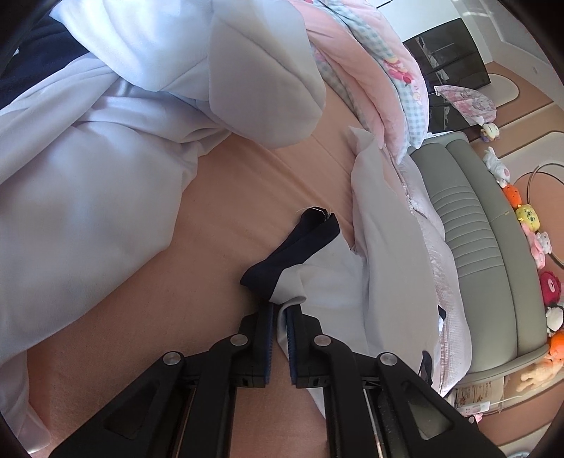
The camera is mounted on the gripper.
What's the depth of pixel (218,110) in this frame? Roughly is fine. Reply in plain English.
From the lens, pixel (218,110) is about 0.08 m away.
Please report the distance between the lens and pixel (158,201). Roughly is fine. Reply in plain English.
The distance between the lens and pixel (158,201) is 0.08 m.
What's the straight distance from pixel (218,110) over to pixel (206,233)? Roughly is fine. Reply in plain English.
A straight line from pixel (218,110) to pixel (206,233) would be 0.06 m long.
